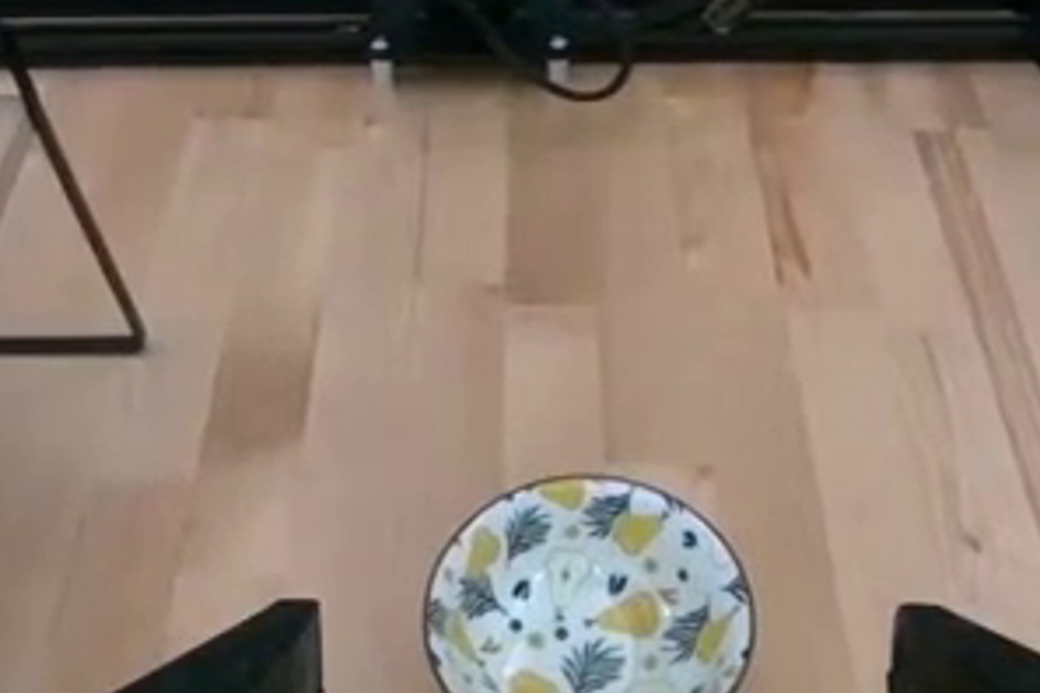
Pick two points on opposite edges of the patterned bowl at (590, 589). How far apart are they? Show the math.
Real span: about 12.0 cm
Opposite edges: (425, 621), (751, 621)
Span in pixels = 751 - 425 = 326 px
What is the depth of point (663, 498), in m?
0.446
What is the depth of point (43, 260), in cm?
61.0
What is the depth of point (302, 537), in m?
0.503
